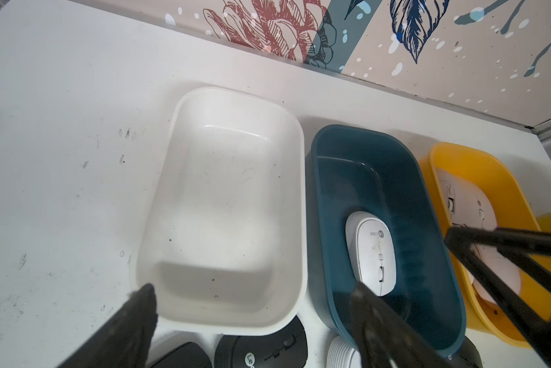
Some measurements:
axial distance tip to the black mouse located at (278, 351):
5.6 cm
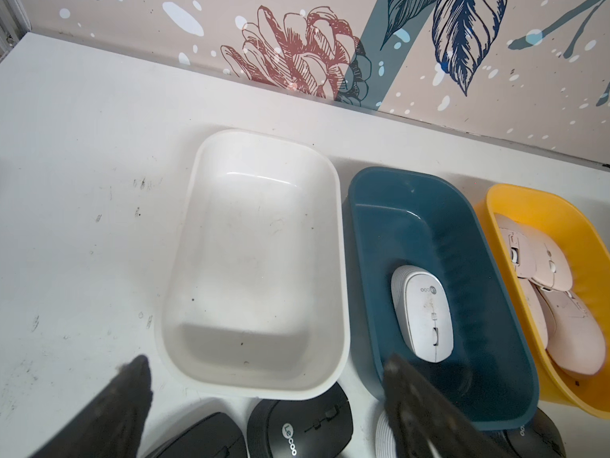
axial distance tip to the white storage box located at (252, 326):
13.6 cm
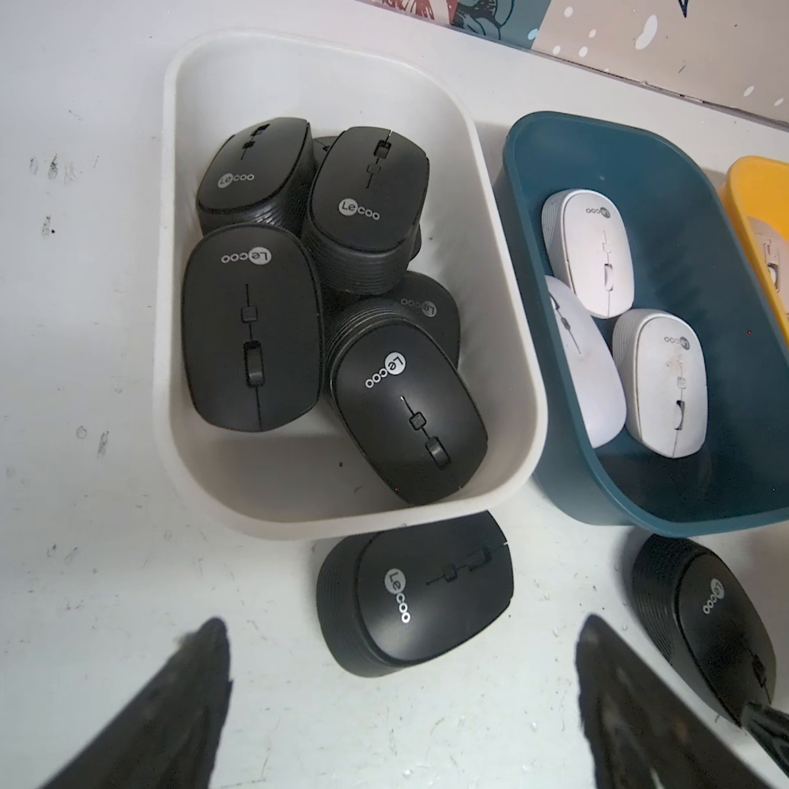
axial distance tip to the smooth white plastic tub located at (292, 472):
11.8 cm
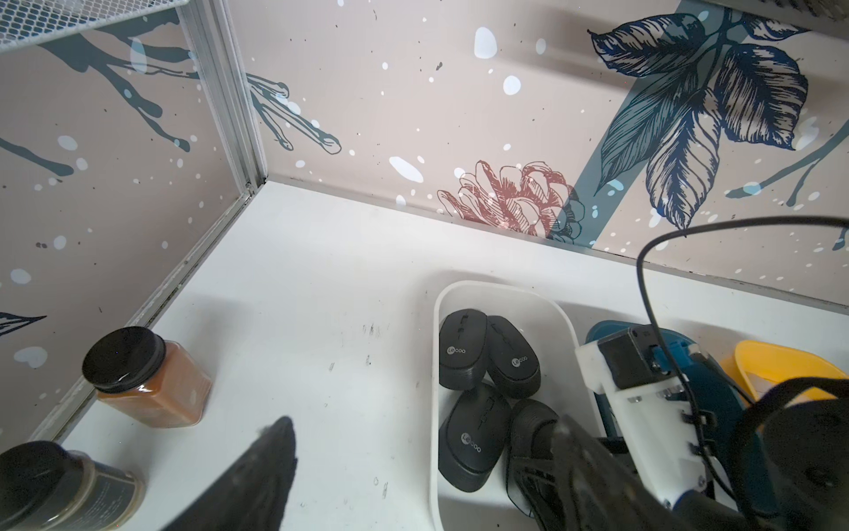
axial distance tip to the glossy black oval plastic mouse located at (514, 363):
18.9 cm
